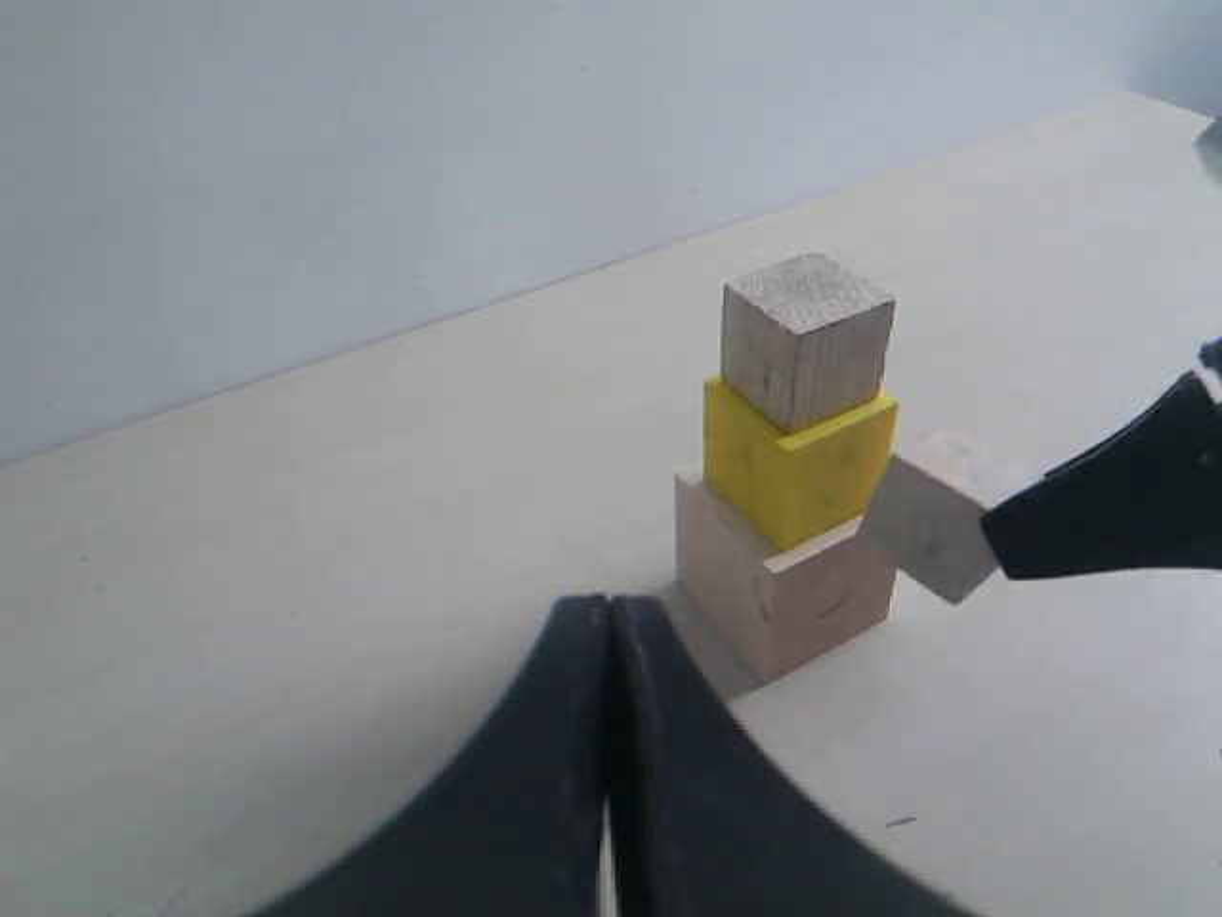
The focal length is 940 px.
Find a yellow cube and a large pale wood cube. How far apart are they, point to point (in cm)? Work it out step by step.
Yellow cube: pixel (804, 482), depth ≈ 36.5 cm
Large pale wood cube: pixel (804, 323), depth ≈ 33.2 cm
Offset across the image ≈ 5.9 cm
Depth offset = 36.5 - 33.2 = 3.3 cm
Total distance = √(offset across the image² + depth offset²) = √(5.9² + 3.3²) = 6.8 cm
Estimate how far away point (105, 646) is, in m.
0.455
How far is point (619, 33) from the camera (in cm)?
61.5
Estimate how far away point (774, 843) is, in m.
0.067
